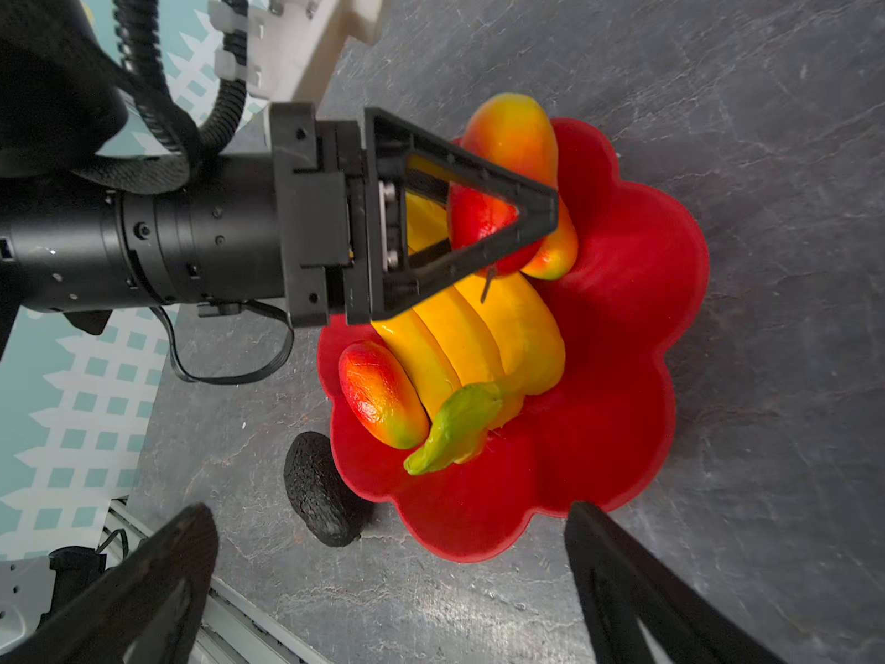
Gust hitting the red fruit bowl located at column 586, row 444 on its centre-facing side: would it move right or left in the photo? Right.
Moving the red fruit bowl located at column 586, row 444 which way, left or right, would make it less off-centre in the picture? Left.
